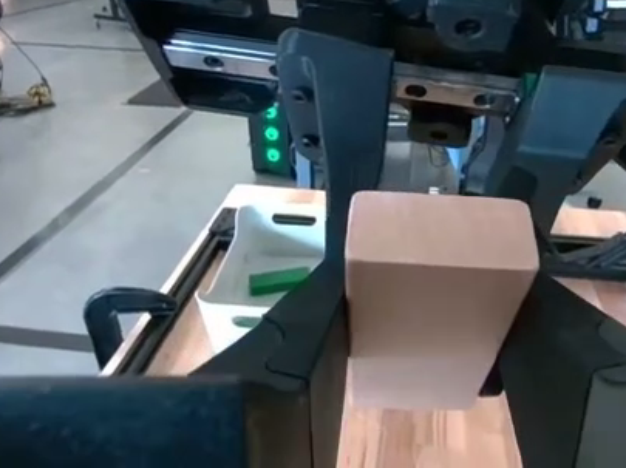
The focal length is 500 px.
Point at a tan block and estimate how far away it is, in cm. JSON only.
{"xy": [439, 249], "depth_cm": 7.8}
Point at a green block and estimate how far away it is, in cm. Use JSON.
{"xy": [274, 281], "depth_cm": 61.4}
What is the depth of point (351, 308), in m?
0.087
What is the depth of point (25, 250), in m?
2.157
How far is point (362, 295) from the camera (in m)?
0.083
